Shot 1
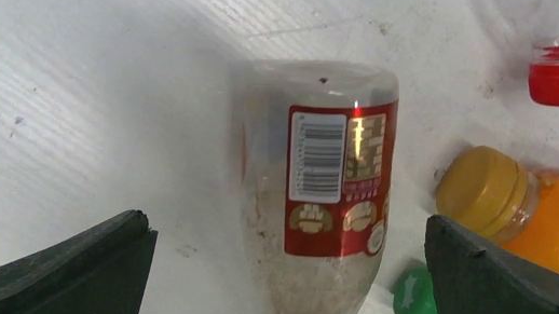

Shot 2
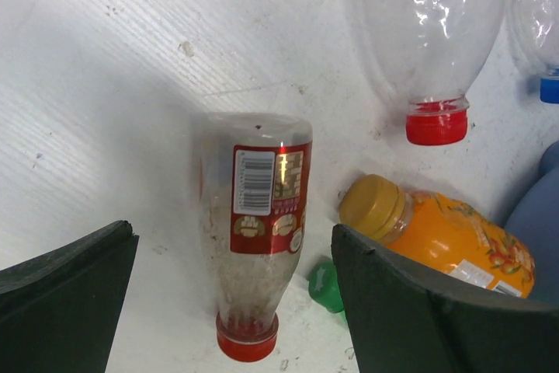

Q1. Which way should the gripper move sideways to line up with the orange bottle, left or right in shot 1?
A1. right

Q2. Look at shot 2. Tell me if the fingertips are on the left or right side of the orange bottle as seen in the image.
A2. left

